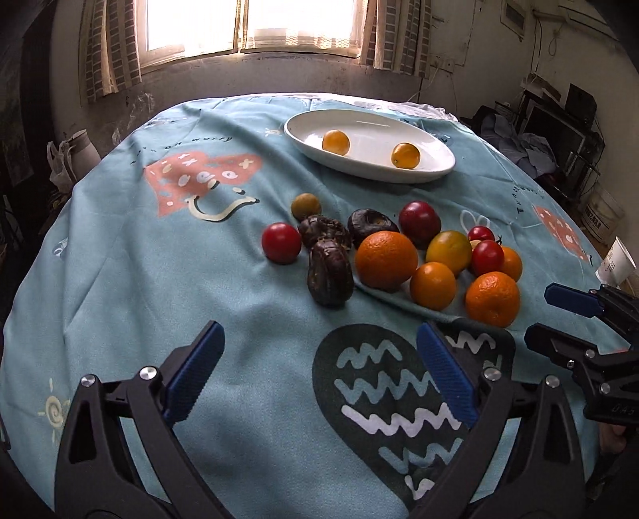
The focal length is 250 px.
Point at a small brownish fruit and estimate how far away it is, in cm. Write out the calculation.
Position in the image: (306, 207)
Endpoints: (291, 211), (319, 200)
Apparent size = √((319 - 291)² + (211 - 200)²) = 30 px
True size ≈ 2.6 cm
Depth = focal length × true size / apparent size = 250 × 2.6 / 30 = 21.7 cm
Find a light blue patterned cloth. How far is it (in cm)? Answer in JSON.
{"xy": [159, 279], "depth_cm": 15.7}
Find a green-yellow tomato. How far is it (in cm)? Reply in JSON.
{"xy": [448, 250], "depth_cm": 17.4}
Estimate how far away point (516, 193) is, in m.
0.309
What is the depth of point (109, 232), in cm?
18.0
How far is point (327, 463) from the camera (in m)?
0.091
